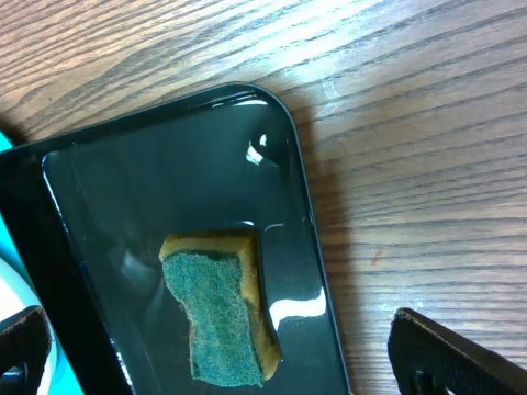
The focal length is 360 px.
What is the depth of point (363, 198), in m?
0.187
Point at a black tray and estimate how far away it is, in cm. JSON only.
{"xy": [112, 198], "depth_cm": 23.4}
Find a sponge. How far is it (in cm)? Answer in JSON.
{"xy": [221, 307], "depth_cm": 20.0}
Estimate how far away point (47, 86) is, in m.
0.228
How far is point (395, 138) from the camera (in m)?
0.173
